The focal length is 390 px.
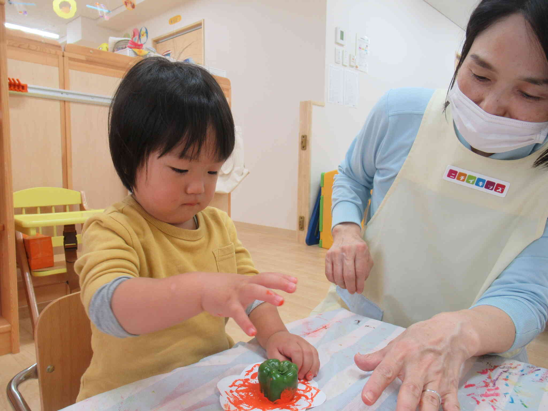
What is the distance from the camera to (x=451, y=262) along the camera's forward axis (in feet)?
2.76

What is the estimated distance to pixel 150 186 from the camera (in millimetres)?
667

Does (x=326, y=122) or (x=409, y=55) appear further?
(x=409, y=55)

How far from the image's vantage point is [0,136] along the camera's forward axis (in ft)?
5.16

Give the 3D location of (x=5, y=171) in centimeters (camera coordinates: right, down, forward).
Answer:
(-109, -14, 159)

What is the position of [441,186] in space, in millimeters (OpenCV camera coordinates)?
(366, -41, 853)

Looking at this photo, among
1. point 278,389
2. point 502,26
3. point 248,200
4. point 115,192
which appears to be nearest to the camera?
point 278,389

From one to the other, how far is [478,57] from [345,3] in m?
3.51

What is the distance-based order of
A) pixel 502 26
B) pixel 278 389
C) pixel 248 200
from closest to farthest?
pixel 278 389 → pixel 502 26 → pixel 248 200

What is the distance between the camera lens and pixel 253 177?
448 centimetres

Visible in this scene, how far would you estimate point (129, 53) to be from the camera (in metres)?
2.63

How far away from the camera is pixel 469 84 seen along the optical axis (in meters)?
0.79

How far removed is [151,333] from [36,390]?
3.64ft

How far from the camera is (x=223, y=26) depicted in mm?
4586

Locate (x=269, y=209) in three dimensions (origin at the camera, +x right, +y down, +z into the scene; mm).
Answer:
(-52, 46, 4375)

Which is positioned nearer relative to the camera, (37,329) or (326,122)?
(37,329)

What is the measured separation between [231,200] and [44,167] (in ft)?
8.77

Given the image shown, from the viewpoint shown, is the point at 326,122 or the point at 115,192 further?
the point at 326,122

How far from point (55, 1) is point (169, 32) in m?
2.08

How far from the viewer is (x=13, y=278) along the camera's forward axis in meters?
1.67

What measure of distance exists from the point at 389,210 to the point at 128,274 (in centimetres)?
59

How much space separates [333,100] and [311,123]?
39cm

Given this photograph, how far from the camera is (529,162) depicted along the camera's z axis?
0.78 metres
